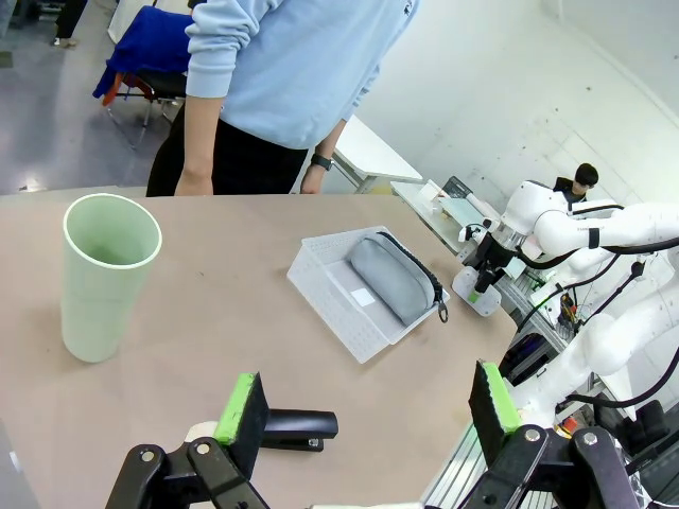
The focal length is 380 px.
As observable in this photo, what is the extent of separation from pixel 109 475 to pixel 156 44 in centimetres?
250.2

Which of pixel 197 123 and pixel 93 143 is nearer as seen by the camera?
pixel 197 123

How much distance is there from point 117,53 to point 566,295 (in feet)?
10.164

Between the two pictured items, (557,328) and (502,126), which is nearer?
(557,328)

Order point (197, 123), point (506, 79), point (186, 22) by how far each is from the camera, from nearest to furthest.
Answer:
point (197, 123) < point (186, 22) < point (506, 79)

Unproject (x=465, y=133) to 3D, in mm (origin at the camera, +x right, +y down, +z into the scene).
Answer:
(1051, -1079, 3020)

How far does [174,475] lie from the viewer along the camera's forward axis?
8.5cm

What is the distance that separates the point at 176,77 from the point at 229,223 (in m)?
2.101

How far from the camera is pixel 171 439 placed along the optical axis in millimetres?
332

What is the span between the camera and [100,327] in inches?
11.65

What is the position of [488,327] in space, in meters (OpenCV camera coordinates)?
(0.389, 0.176, 0.953)

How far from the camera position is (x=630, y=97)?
7.136 feet

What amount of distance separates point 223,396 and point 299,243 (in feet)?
1.219

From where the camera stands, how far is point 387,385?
58.0 cm

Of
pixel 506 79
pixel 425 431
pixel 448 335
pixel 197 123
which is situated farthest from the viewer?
pixel 506 79

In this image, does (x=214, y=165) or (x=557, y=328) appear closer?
(x=214, y=165)

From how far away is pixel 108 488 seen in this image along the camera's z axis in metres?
0.255

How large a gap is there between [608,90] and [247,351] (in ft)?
10.474

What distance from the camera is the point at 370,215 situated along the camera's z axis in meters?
1.013

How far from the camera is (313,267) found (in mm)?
588

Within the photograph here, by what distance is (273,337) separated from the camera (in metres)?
0.517

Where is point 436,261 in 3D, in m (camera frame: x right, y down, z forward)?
(0.268, 0.002, 1.056)

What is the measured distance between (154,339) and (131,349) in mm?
33
